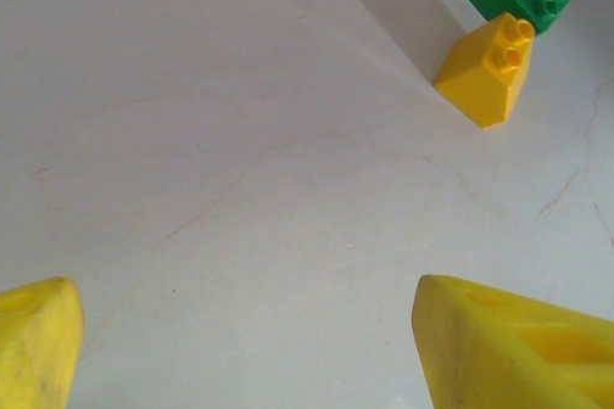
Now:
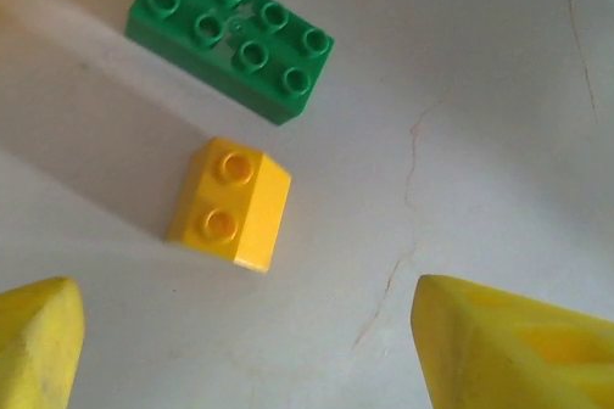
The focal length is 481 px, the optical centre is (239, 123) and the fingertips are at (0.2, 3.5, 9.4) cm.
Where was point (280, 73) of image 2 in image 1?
[539, 0]
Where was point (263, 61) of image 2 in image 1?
out of view
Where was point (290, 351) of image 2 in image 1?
[497, 194]
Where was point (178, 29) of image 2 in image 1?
out of view
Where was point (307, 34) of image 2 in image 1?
out of view
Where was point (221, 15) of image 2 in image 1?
out of view
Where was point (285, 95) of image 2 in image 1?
[538, 16]
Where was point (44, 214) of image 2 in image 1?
[366, 35]
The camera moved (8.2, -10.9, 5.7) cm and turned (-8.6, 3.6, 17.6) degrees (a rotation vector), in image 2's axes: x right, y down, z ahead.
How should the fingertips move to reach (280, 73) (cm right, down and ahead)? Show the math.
Same point in image 1: (539, 0)
Lens distortion: small
With the camera's turn undone = (539, 0) rotated by (8.6, -3.6, -17.6) degrees = (454, -159)
Disparity in y = -159 − 73 = -232 px
Pixels from centre = -159 − 123 = -282 px
Depth = (focal length × move down − pixels from centre × move ahead) ÷ disparity = (481 × (-10.9) − (-282) × 5.7) ÷ (-232) = (-5242.9 − (-1607.4)) ÷ (-232) = -3635.5 ÷ (-232) = 15.7 cm
Right of the camera = (x − centre x) × depth ÷ focal length = (280 − 239) × 15.7 ÷ 481 = 1.3 cm
Down from the camera = (y − centre y) × depth ÷ focal length = (73 − 123) × 15.7 ÷ 481 = -1.6 cm
Offset = (right, down, depth) − fingertips = (1.3, -1.6, 15.7) − (0.2, 3.5, 9.4) = (1.1, -5.1, 6.3) cm
If I closed now, would that point be between the fingertips? no
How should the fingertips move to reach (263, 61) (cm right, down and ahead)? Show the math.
Same point in image 1: out of view, so can't triangulate
Estimated depth ≈ 15.0 cm
Right of the camera = (x − centre x) × depth ÷ focal length = (263 − 239) × 15.0 ÷ 481 = 0.7 cm
Down from the camera = (y − centre y) × depth ÷ focal length = (61 − 123) × 15.0 ÷ 481 = -1.9 cm
Offset = (right, down, depth) − fingertips = (0.7, -1.9, 15.0) − (0.2, 3.5, 9.4) = (0.5, -5.4, 5.6) cm
If I closed now, would that point be between the fingertips? no
